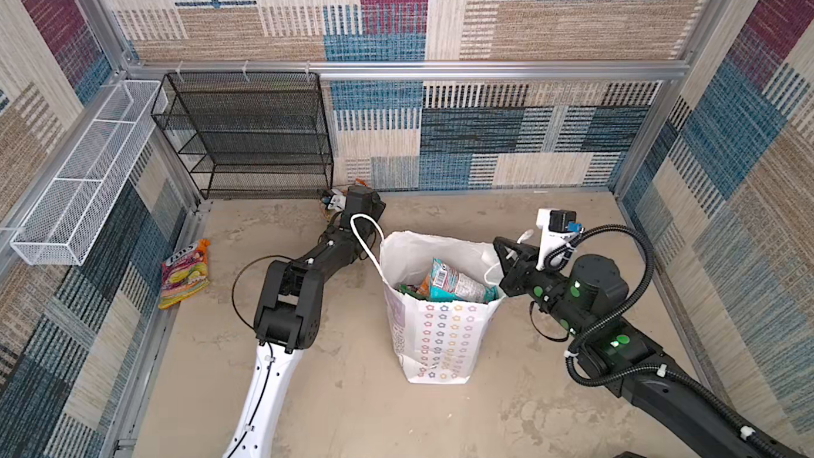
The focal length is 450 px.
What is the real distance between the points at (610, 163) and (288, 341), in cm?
101.1
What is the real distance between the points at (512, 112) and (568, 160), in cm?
24.0
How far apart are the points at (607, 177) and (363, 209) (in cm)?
76.1
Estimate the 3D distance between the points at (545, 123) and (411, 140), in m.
0.343
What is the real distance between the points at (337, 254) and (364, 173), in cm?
46.1
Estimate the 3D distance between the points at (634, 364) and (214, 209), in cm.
104.2
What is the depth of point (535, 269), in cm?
67.4
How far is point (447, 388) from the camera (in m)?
0.892
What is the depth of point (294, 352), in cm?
69.5
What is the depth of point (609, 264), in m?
0.585
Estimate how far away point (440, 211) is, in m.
1.206
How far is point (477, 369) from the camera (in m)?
0.910
